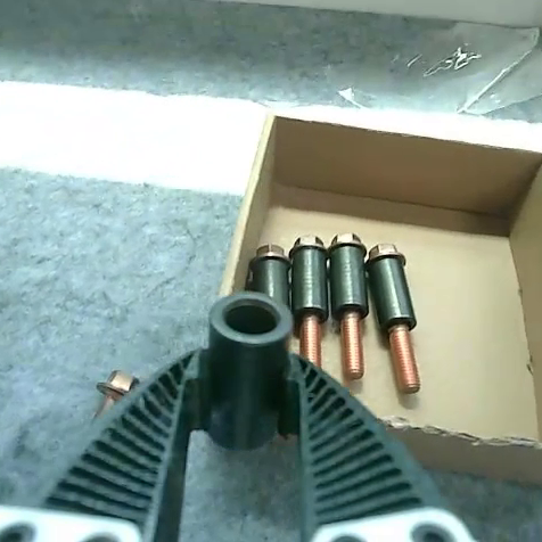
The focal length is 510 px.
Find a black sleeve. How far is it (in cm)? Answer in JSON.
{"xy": [248, 347], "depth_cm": 10.4}
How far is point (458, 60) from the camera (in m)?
0.389
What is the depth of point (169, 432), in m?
0.095
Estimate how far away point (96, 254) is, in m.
0.269
